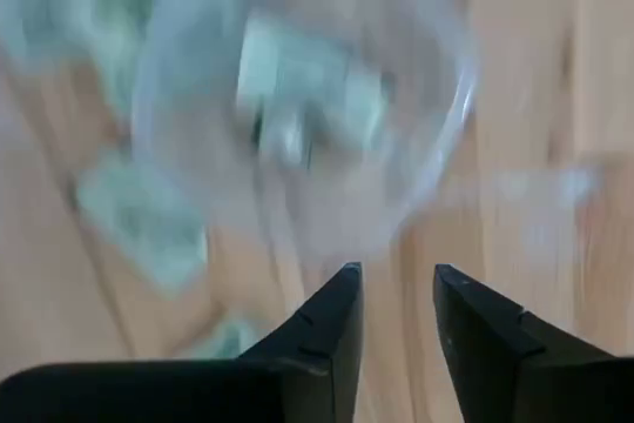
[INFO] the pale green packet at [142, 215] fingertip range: 12 centimeters.
